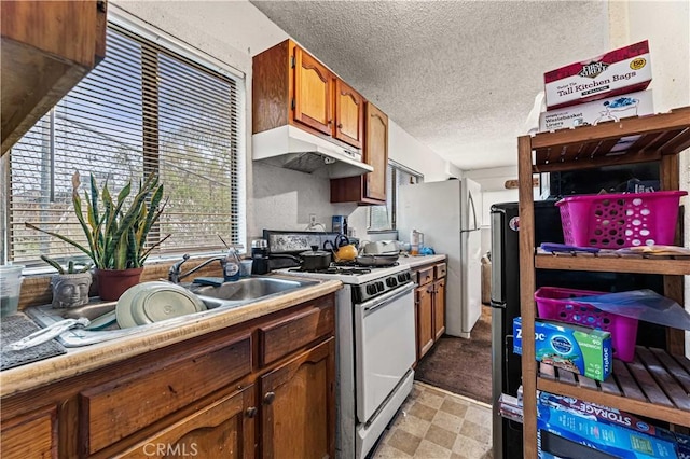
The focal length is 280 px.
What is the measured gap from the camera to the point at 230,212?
1.73 meters

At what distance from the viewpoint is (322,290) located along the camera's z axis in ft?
4.18

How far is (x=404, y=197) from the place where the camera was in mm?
3463

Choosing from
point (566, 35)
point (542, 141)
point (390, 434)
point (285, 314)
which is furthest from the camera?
point (566, 35)

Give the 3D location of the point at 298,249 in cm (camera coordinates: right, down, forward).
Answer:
(-33, 14, 202)

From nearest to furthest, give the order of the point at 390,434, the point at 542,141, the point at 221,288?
the point at 542,141, the point at 221,288, the point at 390,434

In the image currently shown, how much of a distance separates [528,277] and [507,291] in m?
0.47

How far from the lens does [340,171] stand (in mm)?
2287

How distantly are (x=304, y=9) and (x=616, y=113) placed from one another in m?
1.78

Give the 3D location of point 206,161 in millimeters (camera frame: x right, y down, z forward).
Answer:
(-794, -392, 1622)

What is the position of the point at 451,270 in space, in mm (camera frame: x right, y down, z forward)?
(1177, 460, 3137)

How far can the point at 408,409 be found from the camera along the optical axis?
1.86 meters

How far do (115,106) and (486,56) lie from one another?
255 centimetres

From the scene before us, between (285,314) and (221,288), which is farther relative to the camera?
(221,288)

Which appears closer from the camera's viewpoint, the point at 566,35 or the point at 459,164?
the point at 566,35

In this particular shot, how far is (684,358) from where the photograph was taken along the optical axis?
0.89m

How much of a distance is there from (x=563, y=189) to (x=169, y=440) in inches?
62.1

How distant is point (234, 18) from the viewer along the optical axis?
1.71 meters

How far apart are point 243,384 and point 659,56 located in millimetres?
1917

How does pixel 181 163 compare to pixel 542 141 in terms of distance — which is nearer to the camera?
pixel 542 141

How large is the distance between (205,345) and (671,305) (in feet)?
4.50

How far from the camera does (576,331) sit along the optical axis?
0.80m

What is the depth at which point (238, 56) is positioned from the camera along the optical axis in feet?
5.70
